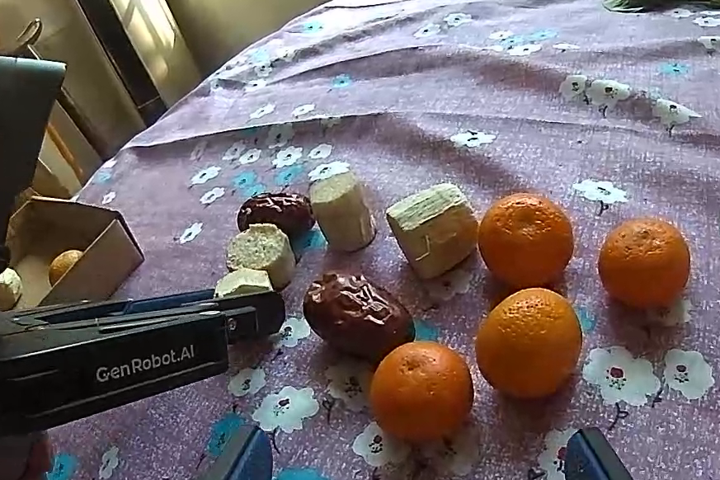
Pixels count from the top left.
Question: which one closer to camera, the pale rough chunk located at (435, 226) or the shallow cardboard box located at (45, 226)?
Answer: the pale rough chunk

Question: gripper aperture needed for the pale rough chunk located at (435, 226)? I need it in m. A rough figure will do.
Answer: 0.03 m

